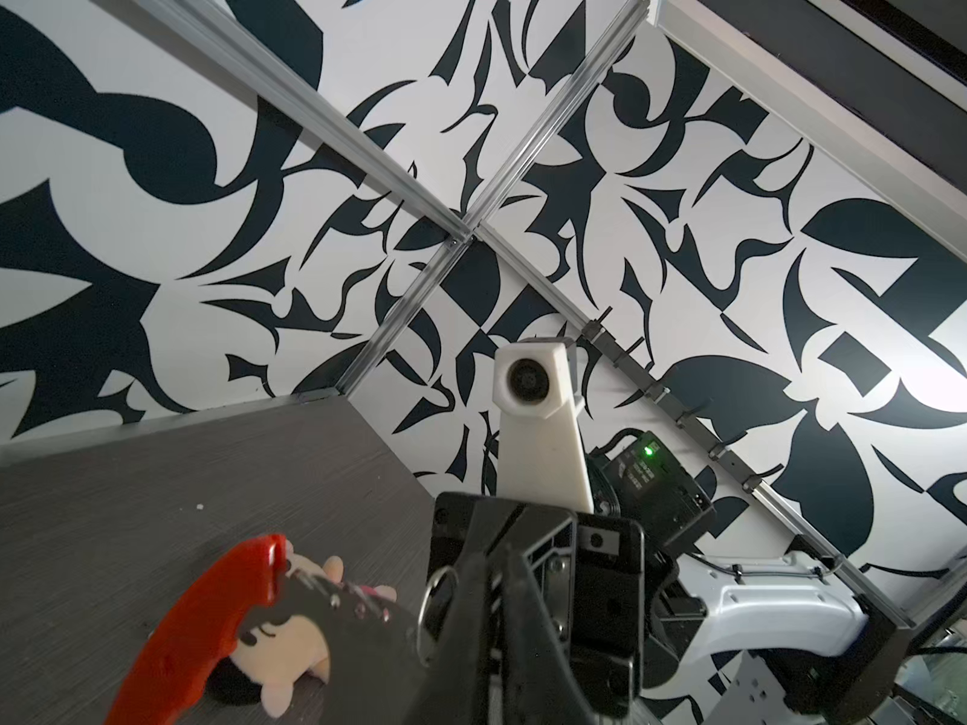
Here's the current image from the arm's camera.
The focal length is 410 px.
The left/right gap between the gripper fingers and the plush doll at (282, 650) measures 18 centimetres left.
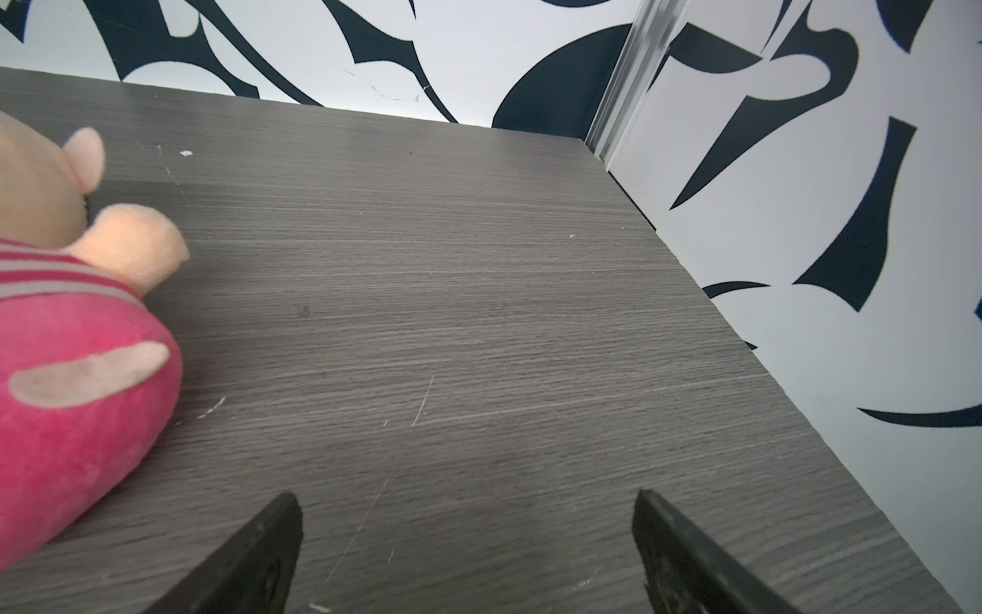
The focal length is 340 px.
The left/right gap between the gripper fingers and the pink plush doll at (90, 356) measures 11 centimetres left.
